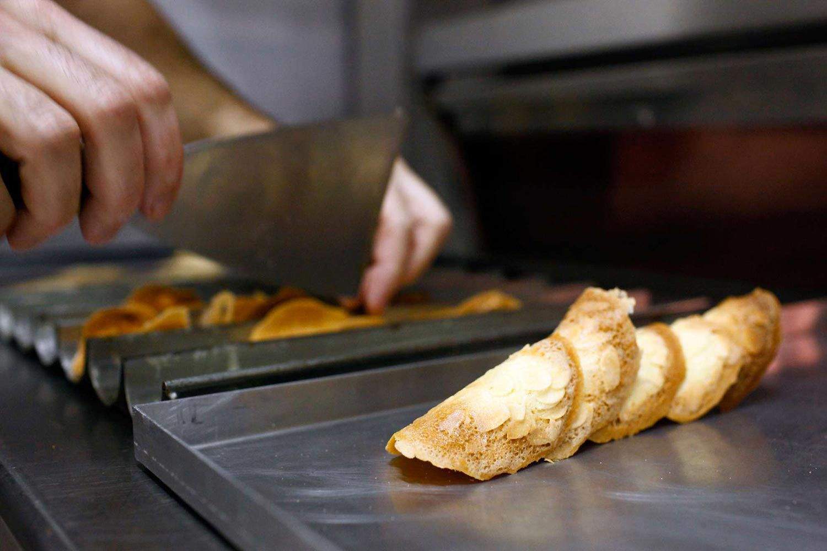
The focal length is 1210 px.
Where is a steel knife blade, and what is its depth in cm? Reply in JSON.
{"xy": [286, 203], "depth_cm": 72.5}
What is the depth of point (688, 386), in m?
0.575
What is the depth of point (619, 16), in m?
0.936
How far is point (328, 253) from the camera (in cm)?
74.2
